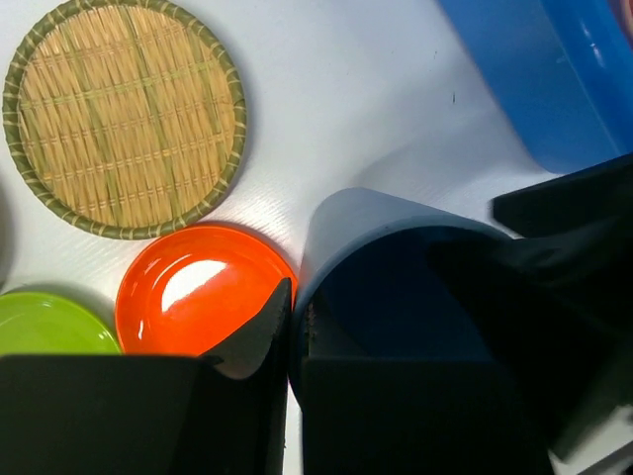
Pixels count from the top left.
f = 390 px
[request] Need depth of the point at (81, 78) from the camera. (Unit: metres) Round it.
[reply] 0.29 m.
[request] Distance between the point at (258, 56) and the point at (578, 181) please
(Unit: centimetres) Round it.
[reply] 25 cm.
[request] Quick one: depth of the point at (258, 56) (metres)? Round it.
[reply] 0.30 m.
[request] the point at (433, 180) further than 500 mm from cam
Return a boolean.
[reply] False
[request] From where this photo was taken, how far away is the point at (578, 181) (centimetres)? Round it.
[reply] 13 cm.
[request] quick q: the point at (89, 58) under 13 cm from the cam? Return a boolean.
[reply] False
